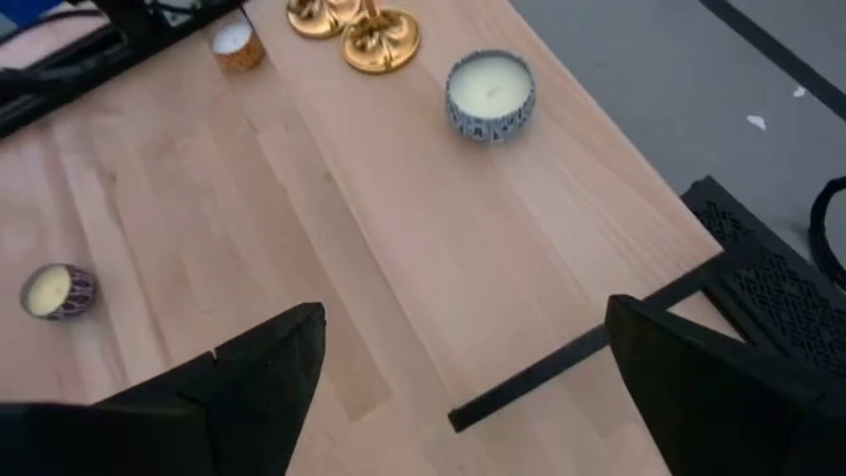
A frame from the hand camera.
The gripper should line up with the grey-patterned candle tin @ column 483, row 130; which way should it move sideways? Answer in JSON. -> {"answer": "right"}
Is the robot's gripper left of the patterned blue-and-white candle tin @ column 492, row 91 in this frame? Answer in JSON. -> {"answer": true}
